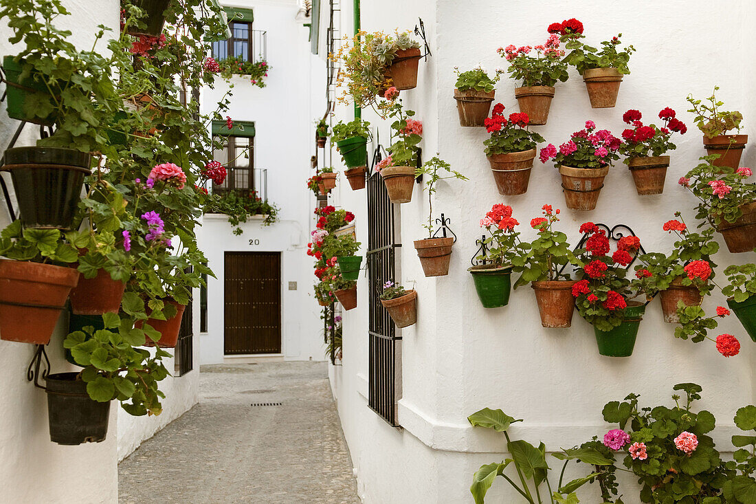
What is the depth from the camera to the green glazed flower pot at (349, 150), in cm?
528.9
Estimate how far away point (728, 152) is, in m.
3.51
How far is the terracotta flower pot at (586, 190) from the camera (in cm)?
344.1
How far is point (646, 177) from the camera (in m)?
3.50
